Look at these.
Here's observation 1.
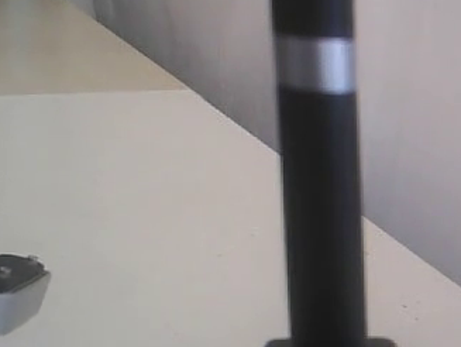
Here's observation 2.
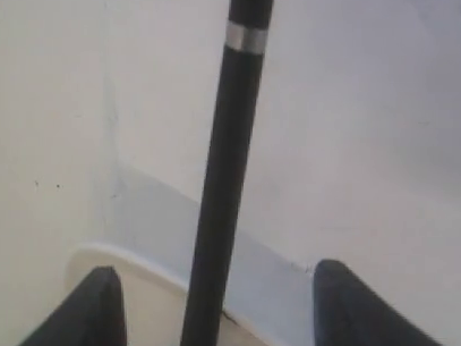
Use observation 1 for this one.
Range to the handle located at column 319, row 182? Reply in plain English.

Approximately 3.3 inches.

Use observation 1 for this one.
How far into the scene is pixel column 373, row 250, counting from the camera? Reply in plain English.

The depth is 28.1 inches.

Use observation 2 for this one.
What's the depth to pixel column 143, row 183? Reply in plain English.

I'd say 9.1 inches.

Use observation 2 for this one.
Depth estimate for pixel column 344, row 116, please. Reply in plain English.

I'd say 6.2 inches.

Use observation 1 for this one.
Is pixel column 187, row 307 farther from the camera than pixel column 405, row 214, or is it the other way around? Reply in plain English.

pixel column 405, row 214

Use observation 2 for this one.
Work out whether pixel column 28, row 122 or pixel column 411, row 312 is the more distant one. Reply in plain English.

Pixel column 28, row 122 lies farther out.

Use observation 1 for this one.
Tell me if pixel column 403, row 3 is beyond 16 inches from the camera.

Yes

